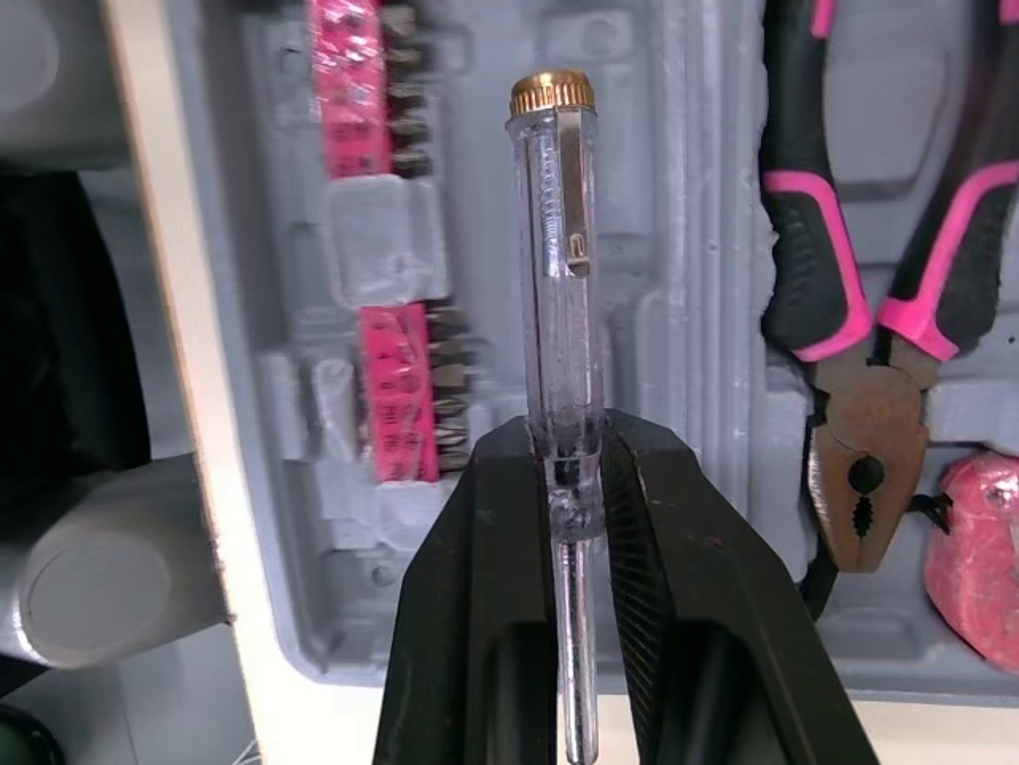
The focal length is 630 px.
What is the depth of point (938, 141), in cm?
13.8
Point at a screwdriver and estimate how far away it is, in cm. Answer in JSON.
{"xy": [550, 126], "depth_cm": 8.8}
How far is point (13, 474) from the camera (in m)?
0.283
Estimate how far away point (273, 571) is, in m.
0.182
